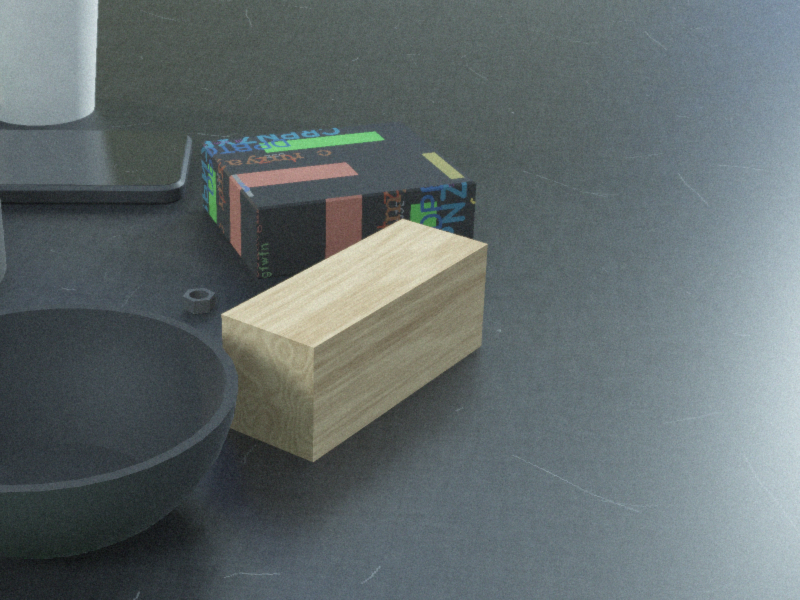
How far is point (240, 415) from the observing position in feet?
1.383

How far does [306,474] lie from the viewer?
405mm

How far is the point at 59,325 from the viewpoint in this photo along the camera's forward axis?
413 millimetres

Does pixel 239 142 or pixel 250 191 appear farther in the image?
pixel 239 142

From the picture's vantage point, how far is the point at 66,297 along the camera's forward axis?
0.501 meters

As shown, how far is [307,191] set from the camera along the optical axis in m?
0.522

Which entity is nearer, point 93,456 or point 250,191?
point 93,456

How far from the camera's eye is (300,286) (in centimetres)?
43.0

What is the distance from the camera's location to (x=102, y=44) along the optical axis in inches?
30.69

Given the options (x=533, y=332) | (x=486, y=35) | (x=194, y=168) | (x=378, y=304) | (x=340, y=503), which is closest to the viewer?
(x=340, y=503)

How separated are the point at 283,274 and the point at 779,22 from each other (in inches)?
18.26

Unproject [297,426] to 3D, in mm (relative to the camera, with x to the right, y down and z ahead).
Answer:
(-29, 36, 409)

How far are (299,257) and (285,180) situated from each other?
1.21 inches

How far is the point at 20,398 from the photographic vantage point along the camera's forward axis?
0.410 metres

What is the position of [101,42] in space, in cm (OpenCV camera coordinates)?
(-16.1, -13.9, 78.3)

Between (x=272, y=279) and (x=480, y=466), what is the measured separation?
13.9 cm

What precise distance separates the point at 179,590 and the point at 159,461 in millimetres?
37

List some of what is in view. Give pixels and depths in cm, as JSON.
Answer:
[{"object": "block", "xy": [354, 336], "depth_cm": 41.1}, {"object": "box", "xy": [328, 192], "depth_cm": 52.2}]
